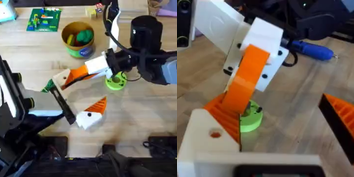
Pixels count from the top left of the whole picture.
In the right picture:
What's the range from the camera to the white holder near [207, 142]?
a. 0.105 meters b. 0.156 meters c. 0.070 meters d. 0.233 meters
a. 0.105 meters
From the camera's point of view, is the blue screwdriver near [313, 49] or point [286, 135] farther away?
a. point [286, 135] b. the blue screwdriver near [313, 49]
b. the blue screwdriver near [313, 49]
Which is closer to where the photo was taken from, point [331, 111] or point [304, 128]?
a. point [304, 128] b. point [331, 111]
b. point [331, 111]
